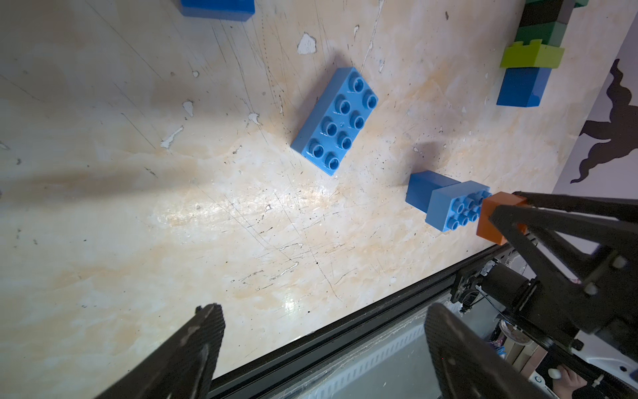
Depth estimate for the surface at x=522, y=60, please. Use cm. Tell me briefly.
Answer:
Somewhere near 23.8 cm.
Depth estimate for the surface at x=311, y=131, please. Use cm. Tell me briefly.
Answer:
Somewhere near 14.7 cm.
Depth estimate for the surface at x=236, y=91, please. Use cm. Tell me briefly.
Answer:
Somewhere near 13.2 cm.
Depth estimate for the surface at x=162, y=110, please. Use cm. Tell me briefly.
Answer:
Somewhere near 11.8 cm.
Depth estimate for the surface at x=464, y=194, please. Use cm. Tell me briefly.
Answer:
Somewhere near 19.6 cm.
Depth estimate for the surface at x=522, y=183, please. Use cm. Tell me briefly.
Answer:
Somewhere near 41.7 cm.
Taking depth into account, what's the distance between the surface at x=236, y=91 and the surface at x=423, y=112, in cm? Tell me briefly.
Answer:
About 17.4 cm, straight-line.
